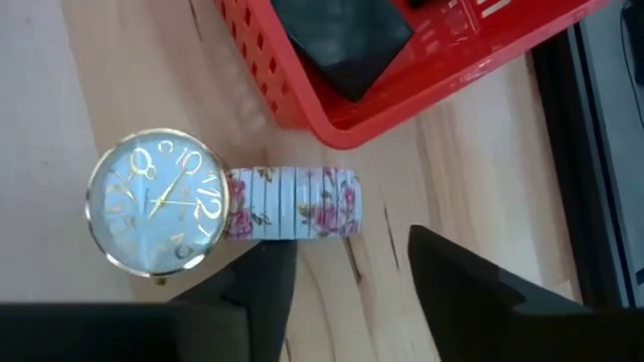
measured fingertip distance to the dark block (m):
0.068
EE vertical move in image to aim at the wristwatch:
up
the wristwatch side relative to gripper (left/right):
left
